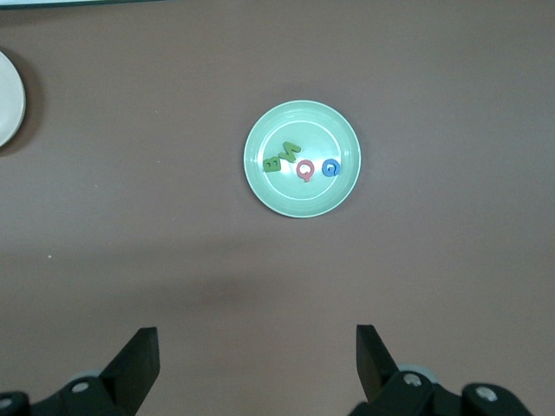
Question: In the direction the fingers point, how far is the green plate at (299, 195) ahead of the jaws?
Answer: 43.1 centimeters.

Question: Checking alignment with the green plate: does the arm go left or right?
Answer: Right.

Question: Seen from my wrist camera, is the green plate above or below my line, and how far?
Answer: Up: 3.5 centimeters.

